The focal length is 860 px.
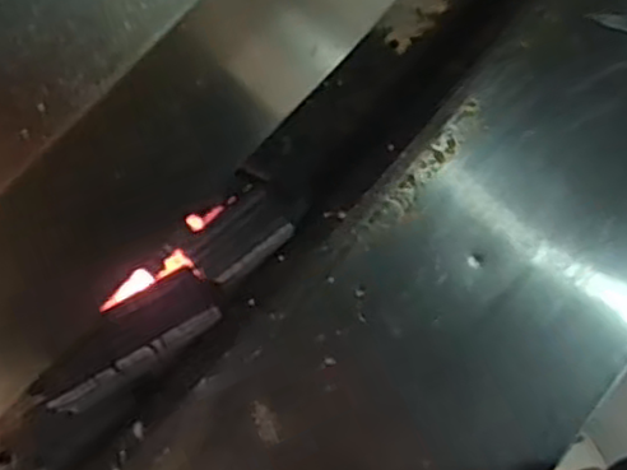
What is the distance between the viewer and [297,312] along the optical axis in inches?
29.13

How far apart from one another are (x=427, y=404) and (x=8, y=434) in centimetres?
32.1

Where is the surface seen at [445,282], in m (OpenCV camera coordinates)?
(0.116, 0.040, 0.746)

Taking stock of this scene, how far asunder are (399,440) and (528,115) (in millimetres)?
319

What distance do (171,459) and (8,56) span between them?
2.015 ft

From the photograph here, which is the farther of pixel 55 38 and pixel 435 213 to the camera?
pixel 435 213

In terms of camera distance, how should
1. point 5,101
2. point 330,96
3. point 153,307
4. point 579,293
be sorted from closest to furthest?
point 5,101 < point 153,307 < point 330,96 < point 579,293

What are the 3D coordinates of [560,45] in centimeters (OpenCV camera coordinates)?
(23.3, -17.9, 77.5)

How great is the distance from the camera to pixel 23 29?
0.485ft

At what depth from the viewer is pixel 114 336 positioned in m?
0.575

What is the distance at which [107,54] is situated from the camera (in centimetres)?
15.5

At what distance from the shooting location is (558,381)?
0.720 metres

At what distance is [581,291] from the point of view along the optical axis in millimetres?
723

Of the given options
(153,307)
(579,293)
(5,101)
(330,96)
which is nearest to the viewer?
(5,101)

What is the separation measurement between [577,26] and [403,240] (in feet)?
0.854

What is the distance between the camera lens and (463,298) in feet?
2.432

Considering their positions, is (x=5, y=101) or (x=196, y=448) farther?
(x=196, y=448)

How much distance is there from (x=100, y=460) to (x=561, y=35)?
0.526 m

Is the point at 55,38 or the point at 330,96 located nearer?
the point at 55,38

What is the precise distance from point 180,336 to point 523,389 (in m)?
0.303

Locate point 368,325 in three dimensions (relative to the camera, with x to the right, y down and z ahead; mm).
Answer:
(50, 76, 747)

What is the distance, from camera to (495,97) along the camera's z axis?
0.802 metres

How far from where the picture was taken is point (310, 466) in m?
0.734
